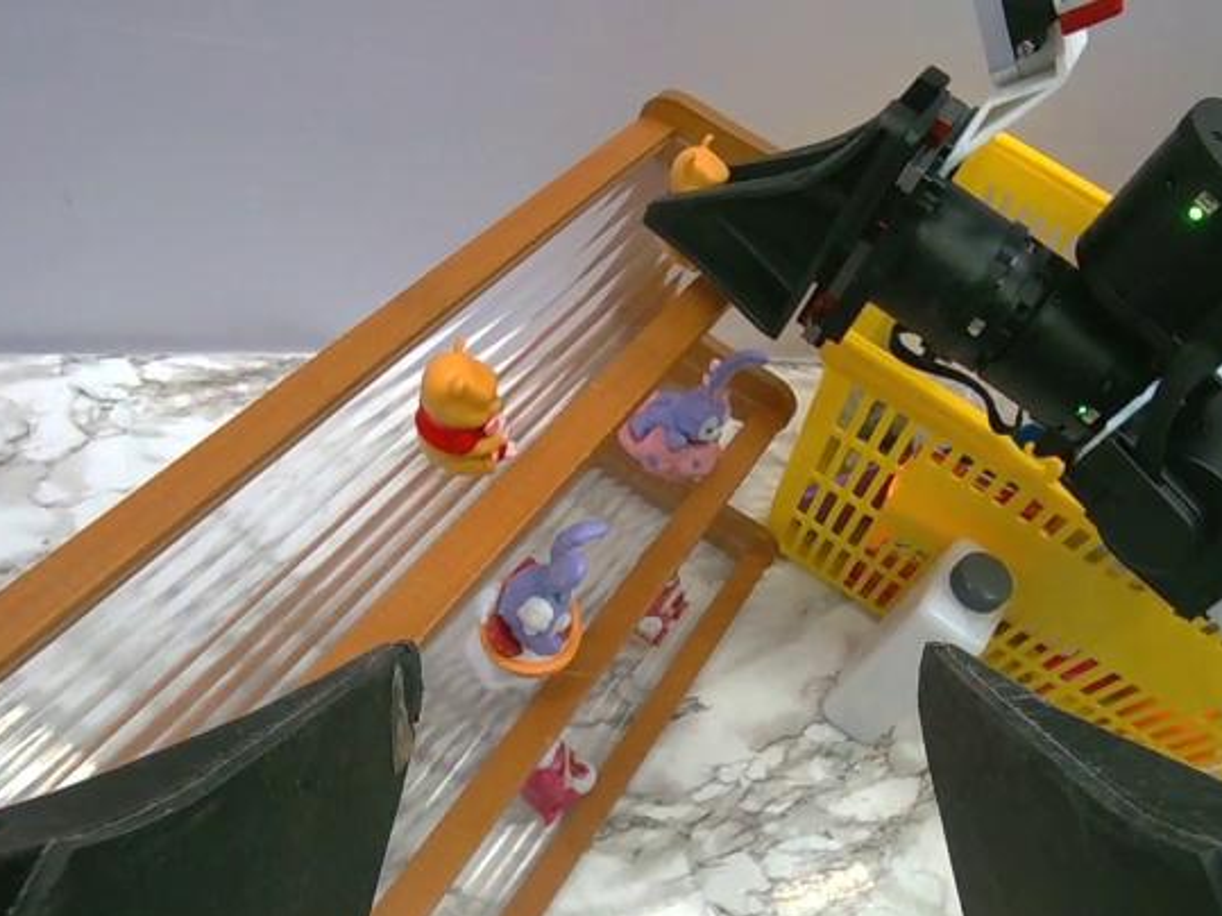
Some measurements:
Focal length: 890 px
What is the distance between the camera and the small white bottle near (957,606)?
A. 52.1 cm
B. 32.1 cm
A
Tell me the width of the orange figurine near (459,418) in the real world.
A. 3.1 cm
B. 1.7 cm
A
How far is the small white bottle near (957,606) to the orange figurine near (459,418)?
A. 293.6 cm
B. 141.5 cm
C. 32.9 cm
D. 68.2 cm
C
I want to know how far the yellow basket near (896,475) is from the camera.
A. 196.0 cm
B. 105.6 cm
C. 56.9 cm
C
